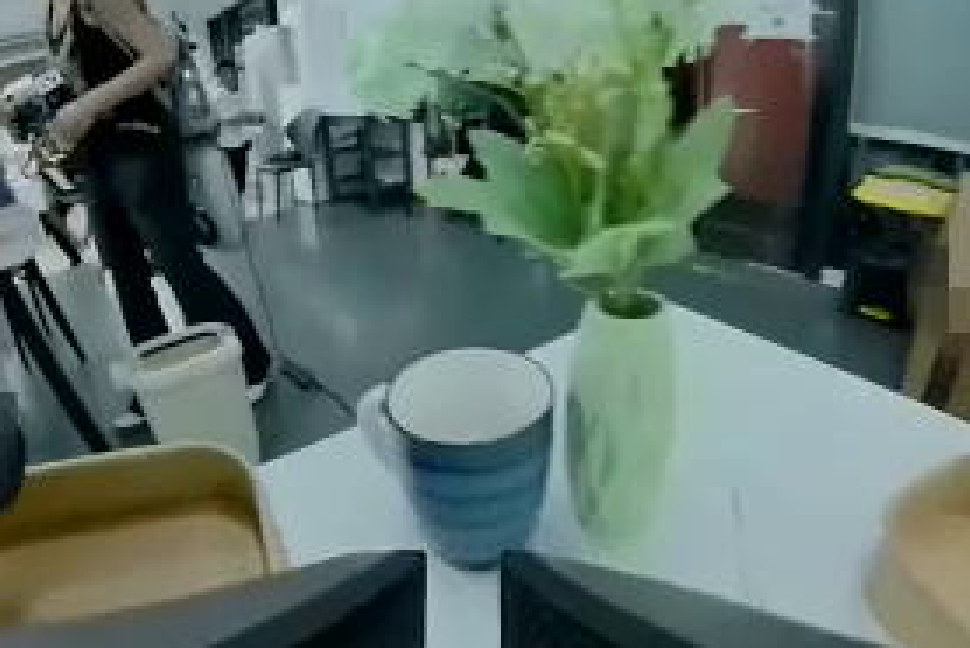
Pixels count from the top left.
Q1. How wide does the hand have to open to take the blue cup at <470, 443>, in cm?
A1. It's about 6.1 centimetres across.

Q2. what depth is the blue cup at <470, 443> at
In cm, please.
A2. That's 20.4 centimetres.

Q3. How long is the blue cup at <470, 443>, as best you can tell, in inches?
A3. It measures roughly 4.2 inches.

